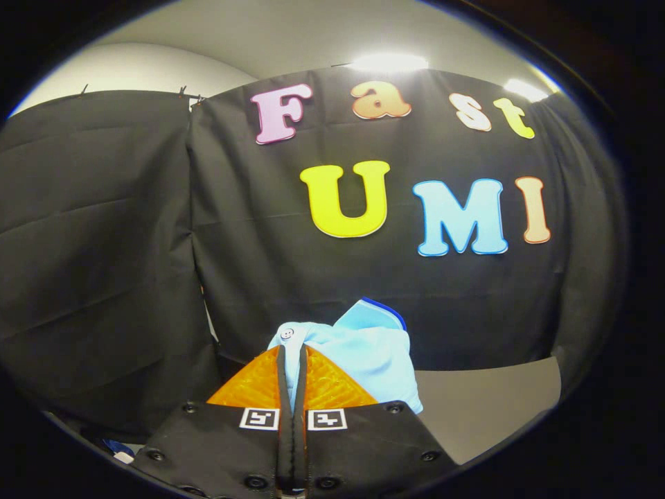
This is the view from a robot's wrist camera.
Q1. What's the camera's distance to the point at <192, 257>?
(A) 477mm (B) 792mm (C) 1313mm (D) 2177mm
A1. (B) 792mm

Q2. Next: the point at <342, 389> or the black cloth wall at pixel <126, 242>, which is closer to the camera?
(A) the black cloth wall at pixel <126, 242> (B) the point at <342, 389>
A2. (B) the point at <342, 389>

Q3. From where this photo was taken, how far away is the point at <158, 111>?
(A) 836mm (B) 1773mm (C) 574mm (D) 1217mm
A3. (C) 574mm

